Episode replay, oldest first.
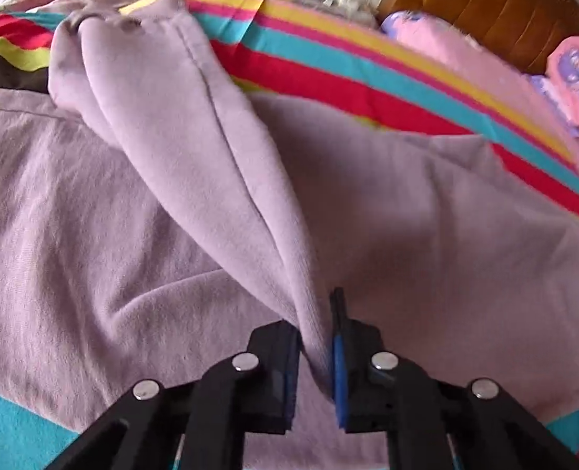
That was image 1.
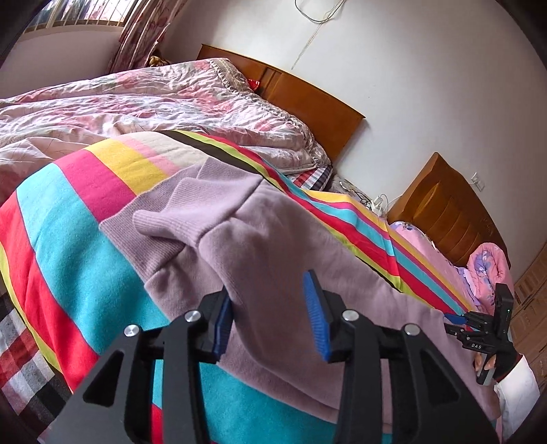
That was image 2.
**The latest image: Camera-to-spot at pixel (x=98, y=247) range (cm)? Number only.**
10.5

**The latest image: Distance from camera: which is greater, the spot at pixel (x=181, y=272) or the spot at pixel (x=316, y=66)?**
spot at pixel (x=316, y=66)

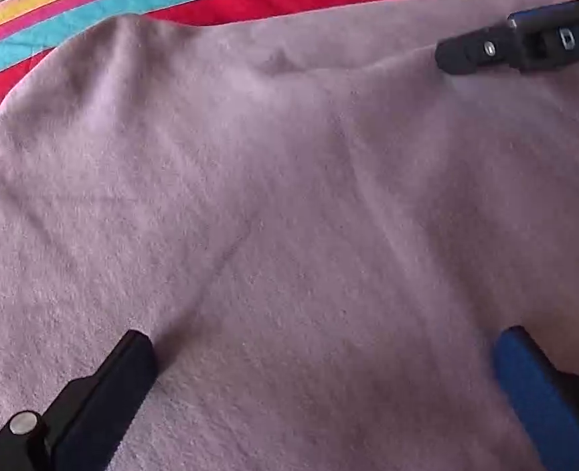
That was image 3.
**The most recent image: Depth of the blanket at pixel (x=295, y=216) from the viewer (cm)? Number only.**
13.3

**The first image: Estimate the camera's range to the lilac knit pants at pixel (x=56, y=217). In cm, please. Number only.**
14.7

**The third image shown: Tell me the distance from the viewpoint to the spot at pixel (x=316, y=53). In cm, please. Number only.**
18.4

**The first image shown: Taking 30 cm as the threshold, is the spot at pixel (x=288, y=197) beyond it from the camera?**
Nope.

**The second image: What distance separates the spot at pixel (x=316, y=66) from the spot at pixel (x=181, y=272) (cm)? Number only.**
163.2

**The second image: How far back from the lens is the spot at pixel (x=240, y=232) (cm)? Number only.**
12.2

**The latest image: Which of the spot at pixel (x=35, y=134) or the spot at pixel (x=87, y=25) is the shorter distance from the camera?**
spot at pixel (x=35, y=134)

